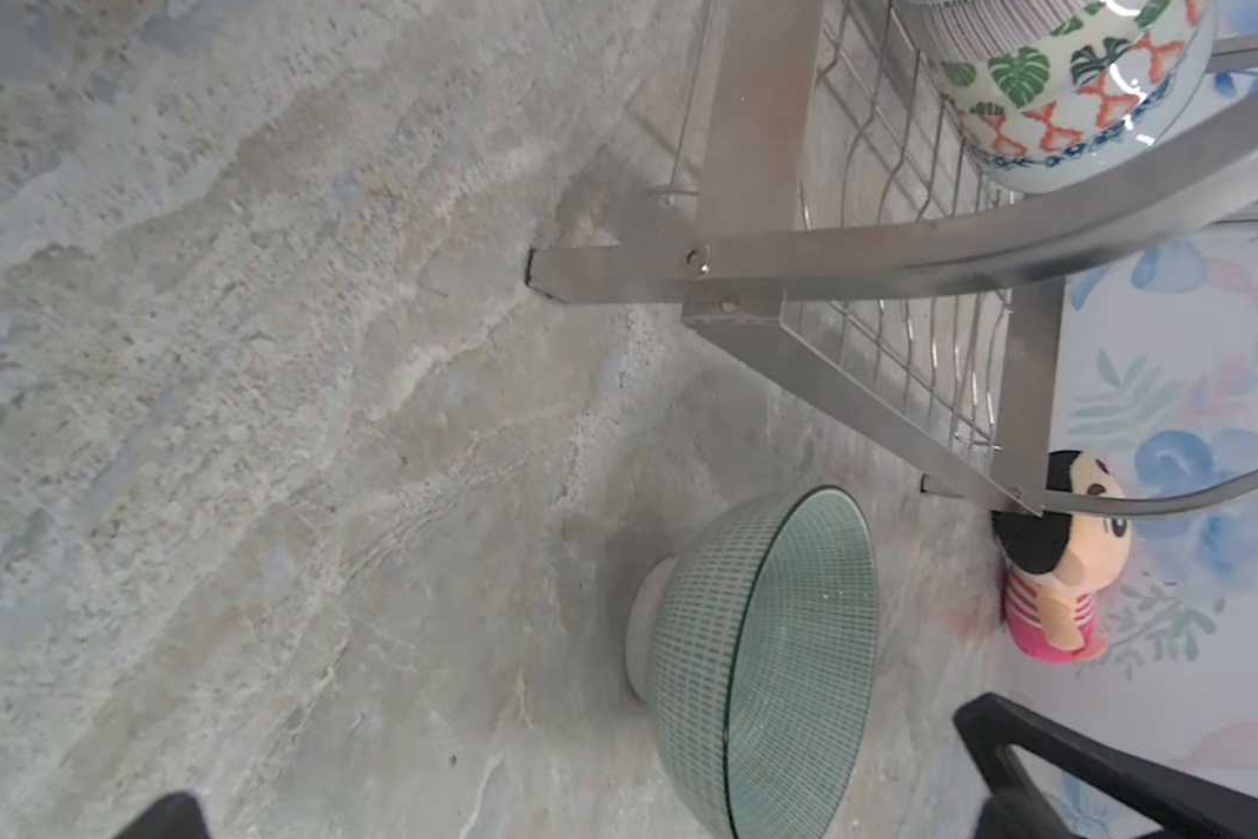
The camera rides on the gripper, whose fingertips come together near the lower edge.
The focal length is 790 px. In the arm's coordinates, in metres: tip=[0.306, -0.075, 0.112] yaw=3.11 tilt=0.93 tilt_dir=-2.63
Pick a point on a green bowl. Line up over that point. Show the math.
Green bowl: pixel (739, 589)
Spot straight below the gripper: (205, 634)
Offset right in the picture ≈ 0.118 m
Offset up in the picture ≈ -0.008 m (as if seen from straight overhead; perspective puts the point's pixel above the landing spot)
Picture right, in the arm's axes = (cos(yaw), sin(yaw)) = (cos(3.11), sin(3.11)) = (-1.000, 0.032)
Picture up, in the arm's axes = (-sin(yaw), cos(yaw)) = (-0.032, -1.000)
Move = offset right × picture right + offset up × picture up = 0.118 × (-1.000, 0.032) + (-0.008) × (-0.032, -1.000) = (-0.118, 0.012) m
New position = tip + move = (0.306, -0.075) + (-0.118, 0.012) = (0.188, -0.063) m
Length of the move = √((-0.118)² + 0.012²) = 0.119 m
Already lined up (within 0.02 m)? 0.119 ≥ 0.02, so no
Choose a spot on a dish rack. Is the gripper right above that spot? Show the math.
Dish rack: pixel (865, 269)
Spot straight below the gripper: (205, 634)
Offset right in the picture ≈ 0.091 m
Offset up in the picture ≈ 0.069 m
Picture right, in the arm's axes = (cos(yaw), sin(yaw)) = (cos(3.11), sin(3.11)) = (-1.000, 0.032)
Picture up, in the arm's axes = (-sin(yaw), cos(yaw)) = (-0.032, -1.000)
Move = offset right × picture right + offset up × picture up = 0.091 × (-1.000, 0.032) + 0.069 × (-0.032, -1.000) = (-0.093, -0.066) m
New position = tip + move = (0.306, -0.075) + (-0.093, -0.066) = (0.213, -0.141) m
Length of the move = √((-0.093)² + (-0.066)²) = 0.114 m
Lined up (within 0.02 m)? 0.114 ≥ 0.02, so no
